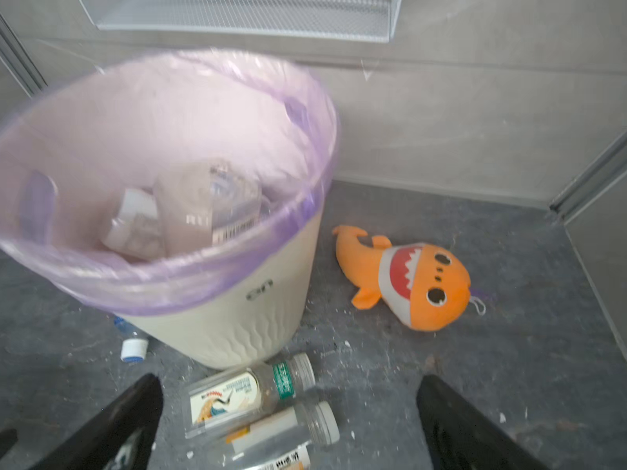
**If the image is turned a quarter turn counterclockwise, does the bird label at pixel (245, 394) end up lower or higher than the orange plush shark at pixel (408, 280)?**
lower

**Of the orange plush shark at pixel (408, 280) and the bird label at pixel (245, 394), how many sit further right in the photo than the bird label at pixel (245, 394): none or one?**
one

